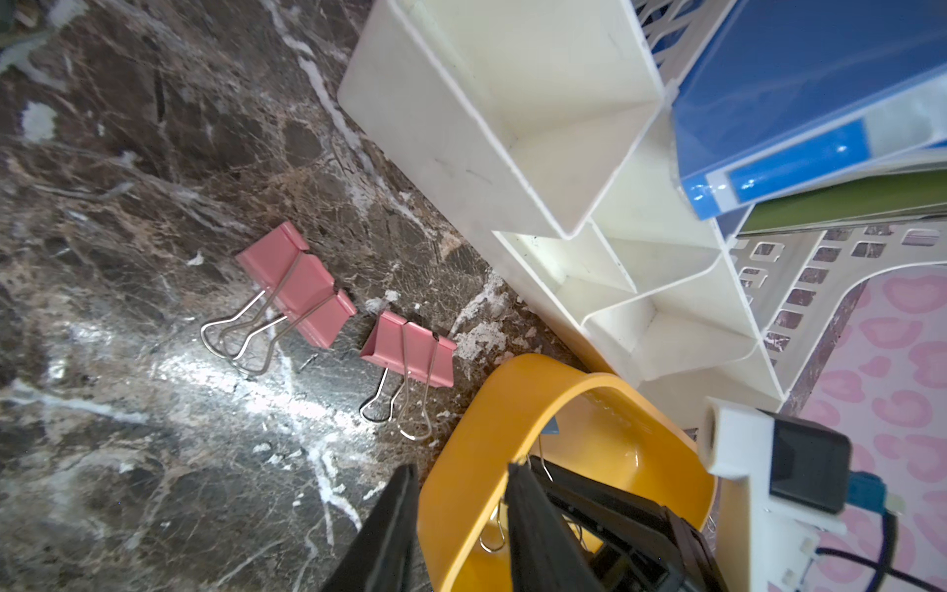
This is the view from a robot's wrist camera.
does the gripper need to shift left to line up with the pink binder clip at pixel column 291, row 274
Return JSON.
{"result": true}
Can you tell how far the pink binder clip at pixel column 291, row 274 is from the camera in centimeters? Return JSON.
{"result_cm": 14.4}
